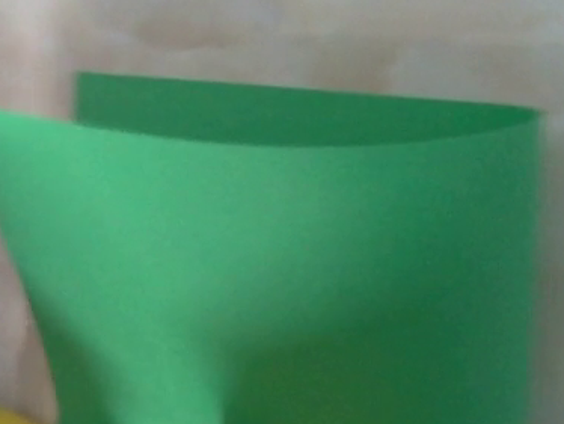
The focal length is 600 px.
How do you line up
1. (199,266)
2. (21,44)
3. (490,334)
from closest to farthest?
(490,334) < (199,266) < (21,44)

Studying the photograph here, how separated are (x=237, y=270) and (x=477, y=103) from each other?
0.04m

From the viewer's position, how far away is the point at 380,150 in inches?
3.16

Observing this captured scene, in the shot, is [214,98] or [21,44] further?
[21,44]

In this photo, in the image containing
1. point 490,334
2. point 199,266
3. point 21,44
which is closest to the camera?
point 490,334

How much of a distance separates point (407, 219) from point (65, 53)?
7.8 cm

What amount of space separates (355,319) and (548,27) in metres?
0.04

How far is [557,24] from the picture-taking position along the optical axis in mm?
73

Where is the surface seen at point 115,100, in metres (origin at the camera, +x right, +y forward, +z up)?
(-0.031, 0.110, 0.021)

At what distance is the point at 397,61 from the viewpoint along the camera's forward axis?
0.271ft

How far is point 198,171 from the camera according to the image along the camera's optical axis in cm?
9.6

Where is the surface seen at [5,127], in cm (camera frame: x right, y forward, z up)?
(-5.9, 12.3, 1.8)

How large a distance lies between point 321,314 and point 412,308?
0.01 metres

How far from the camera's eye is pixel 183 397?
0.344 feet

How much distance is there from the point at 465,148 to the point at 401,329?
0.03 metres

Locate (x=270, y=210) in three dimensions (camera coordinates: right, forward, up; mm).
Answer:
(-2, 89, 0)

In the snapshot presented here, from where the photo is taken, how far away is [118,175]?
10.6cm

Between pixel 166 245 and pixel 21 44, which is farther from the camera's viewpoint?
pixel 21 44

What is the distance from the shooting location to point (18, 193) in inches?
4.91

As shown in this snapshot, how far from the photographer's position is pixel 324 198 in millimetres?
85

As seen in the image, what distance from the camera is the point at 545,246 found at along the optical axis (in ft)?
0.24

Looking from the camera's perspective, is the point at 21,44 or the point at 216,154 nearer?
the point at 216,154
